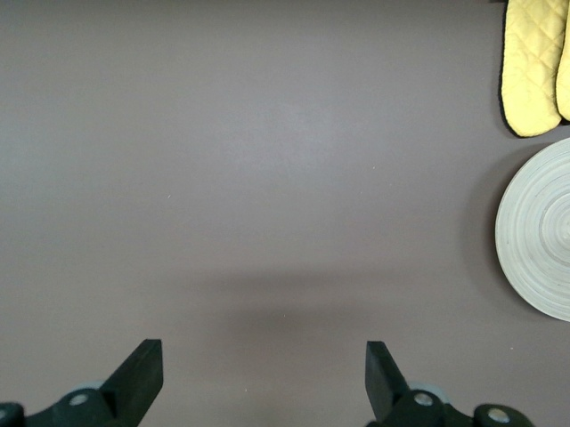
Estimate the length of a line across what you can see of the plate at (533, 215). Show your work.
Physical size ≈ 23.2 cm
Edge pixels: (532, 157), (532, 305)
Size in pixels = 305 - 157 = 148 px
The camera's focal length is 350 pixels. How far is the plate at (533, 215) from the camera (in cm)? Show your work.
Depth = focal length × physical size / size in pixels = 350 × 23.2 / 148 = 54.9 cm
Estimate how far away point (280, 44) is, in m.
0.552
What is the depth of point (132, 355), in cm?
13.4
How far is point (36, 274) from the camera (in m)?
0.587
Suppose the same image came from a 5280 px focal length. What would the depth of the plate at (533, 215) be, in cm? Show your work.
Depth = focal length × physical size / size in pixels = 5280 × 23.2 / 148 = 827.7 cm
